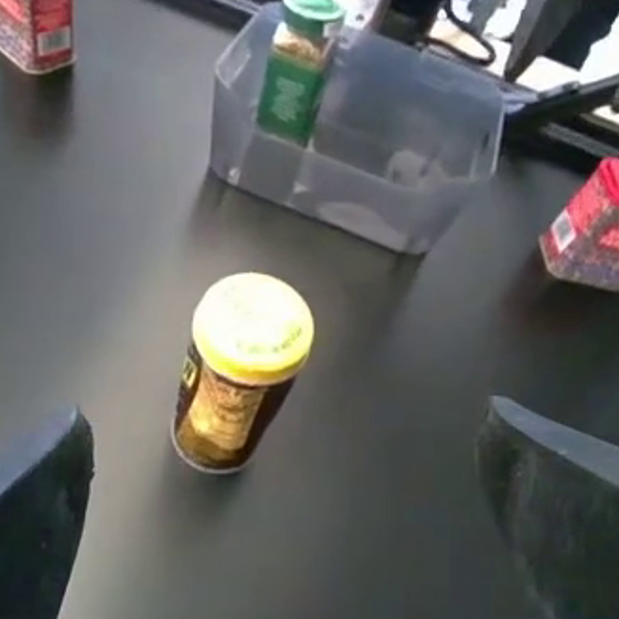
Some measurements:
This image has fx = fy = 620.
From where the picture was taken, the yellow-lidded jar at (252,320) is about 27 cm away.
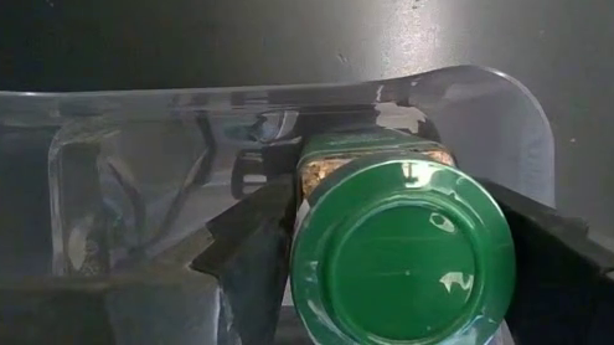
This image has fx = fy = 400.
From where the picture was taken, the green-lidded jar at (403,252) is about 7 cm away.
